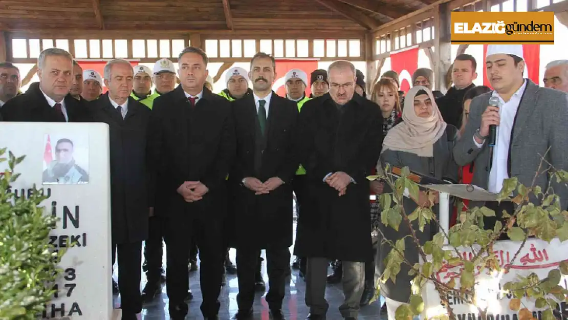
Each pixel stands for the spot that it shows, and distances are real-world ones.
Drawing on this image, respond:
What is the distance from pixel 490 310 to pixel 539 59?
510cm

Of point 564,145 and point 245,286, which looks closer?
point 564,145

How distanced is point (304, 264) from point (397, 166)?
1.95m

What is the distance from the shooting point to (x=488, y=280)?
6.13 ft

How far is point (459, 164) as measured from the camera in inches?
122

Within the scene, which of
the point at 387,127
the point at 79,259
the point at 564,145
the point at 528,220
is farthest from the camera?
the point at 387,127

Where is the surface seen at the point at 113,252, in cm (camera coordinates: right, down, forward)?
(-112, 61, 355)

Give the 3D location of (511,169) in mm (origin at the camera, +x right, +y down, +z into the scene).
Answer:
(1187, 51, 2803)

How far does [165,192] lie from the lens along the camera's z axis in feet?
11.5

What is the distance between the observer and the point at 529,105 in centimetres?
279

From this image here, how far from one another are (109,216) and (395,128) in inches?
77.7

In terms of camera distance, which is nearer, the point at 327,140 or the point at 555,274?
the point at 555,274

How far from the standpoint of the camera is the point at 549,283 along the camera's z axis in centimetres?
173

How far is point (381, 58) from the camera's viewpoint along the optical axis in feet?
37.0

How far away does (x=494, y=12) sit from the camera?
555 cm

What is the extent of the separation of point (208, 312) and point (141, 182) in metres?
1.03

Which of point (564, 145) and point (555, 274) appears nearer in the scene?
point (555, 274)

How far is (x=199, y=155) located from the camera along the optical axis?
136 inches

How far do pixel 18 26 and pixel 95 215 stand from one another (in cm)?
1028

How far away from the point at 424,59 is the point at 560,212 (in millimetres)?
8049

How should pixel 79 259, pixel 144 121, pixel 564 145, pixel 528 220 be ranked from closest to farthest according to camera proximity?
1. pixel 528 220
2. pixel 79 259
3. pixel 564 145
4. pixel 144 121

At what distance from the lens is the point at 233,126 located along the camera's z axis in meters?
3.59

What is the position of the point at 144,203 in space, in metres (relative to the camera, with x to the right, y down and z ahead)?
(-0.84, 0.26, 3.23)
